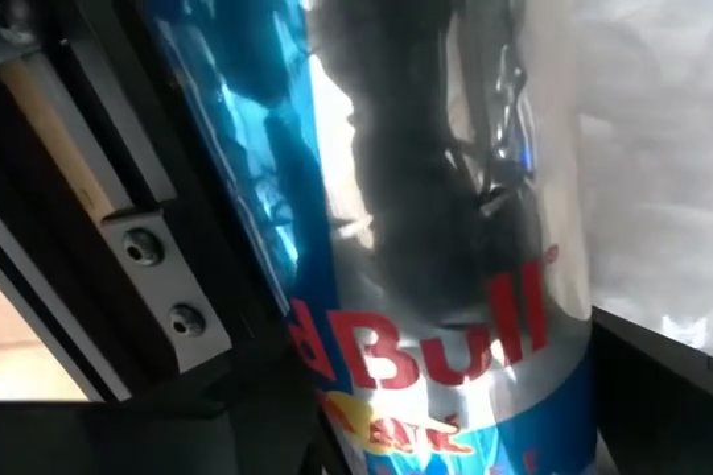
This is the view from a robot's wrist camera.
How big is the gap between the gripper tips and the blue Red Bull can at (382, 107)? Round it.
7 cm
